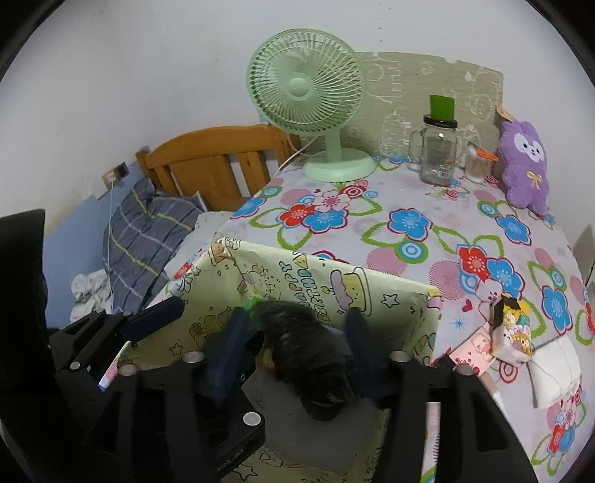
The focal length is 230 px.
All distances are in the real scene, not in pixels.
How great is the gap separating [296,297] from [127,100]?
1320mm

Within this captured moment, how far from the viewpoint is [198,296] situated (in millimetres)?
192

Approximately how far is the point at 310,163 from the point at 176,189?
0.842 m

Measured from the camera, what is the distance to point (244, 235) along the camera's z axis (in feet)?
1.244

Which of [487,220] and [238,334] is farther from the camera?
[487,220]

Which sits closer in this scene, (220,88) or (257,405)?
(257,405)

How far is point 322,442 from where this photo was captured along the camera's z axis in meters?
0.141

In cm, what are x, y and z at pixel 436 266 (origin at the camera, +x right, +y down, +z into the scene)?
(18.2, 1.5, 25.6)

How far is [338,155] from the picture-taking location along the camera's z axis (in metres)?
0.480

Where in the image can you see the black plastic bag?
(308, 357)

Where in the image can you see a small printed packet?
(511, 331)

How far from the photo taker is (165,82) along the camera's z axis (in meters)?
0.606

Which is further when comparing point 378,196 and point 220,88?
point 220,88

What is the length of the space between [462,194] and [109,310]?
1.169 meters

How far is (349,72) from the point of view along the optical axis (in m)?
0.272

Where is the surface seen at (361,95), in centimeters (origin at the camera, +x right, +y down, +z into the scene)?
(11.1, -26.7, 30.6)

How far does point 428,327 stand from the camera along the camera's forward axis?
0.117m

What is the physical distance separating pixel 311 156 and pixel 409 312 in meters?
0.484

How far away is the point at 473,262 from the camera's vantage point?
0.798 ft
